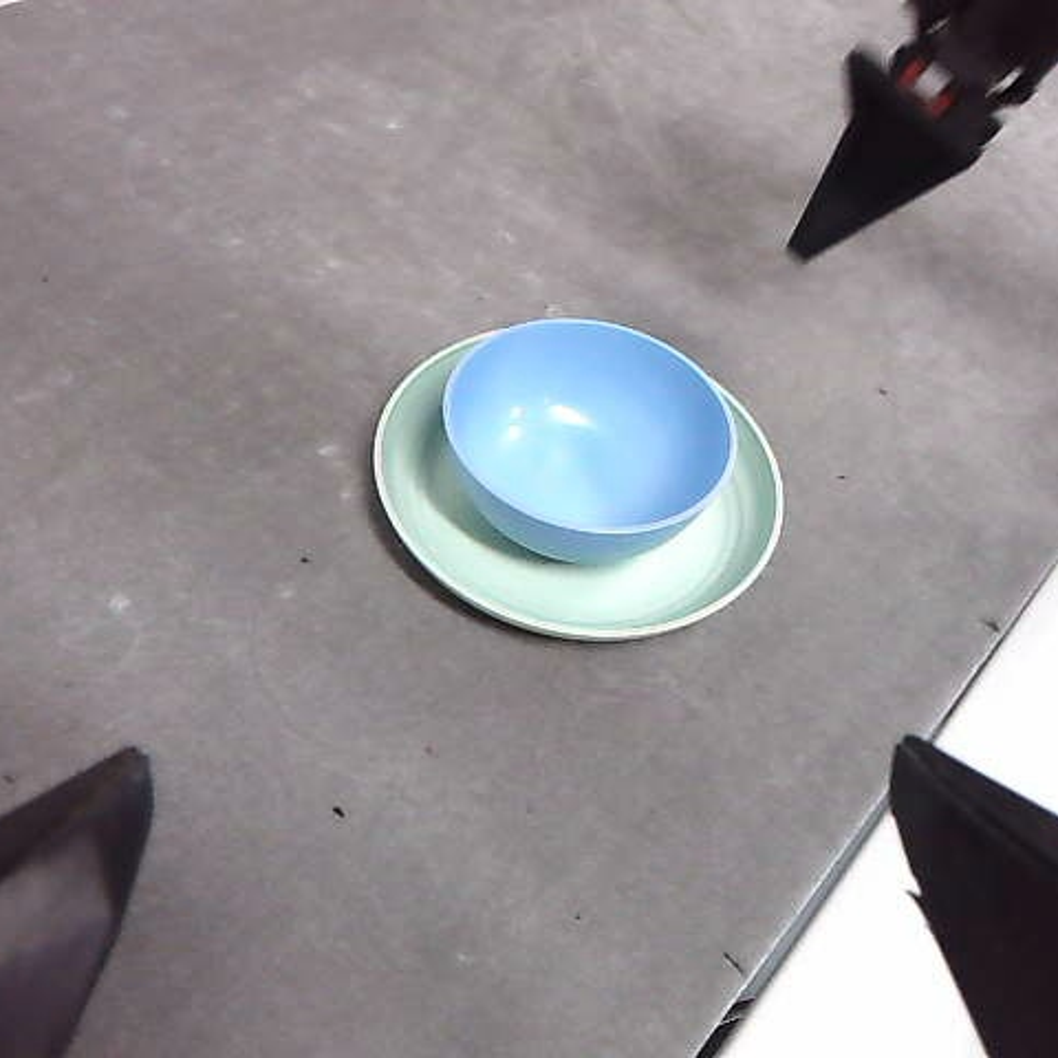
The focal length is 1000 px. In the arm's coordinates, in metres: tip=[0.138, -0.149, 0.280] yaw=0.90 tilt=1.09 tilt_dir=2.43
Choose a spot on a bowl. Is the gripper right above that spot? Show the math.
Bowl: at (585, 433)
Where the gripper would land: below the picture
Error right in the picture ≈ 0.050 m
Error up in the picture ≈ 0.323 m
Picture right, in the arm's axes = (cos(yaw), sin(yaw)) = (cos(0.90), sin(0.90)) = (0.622, 0.783)
Picture up, in the arm's axes = (-sin(yaw), cos(yaw)) = (-0.783, 0.622)
Move = error right × picture right + error up × picture up = 0.050 × (0.622, 0.783) + 0.323 × (-0.783, 0.622) = (-0.222, 0.240) m
Goal = tip + move = (0.138, -0.149) + (-0.222, 0.240) = (-0.084, 0.091) m
Distance to move = √((-0.222)² + 0.240²) = 0.327 m
Lined up (within 0.02 m)? 0.327 ≥ 0.02, so no
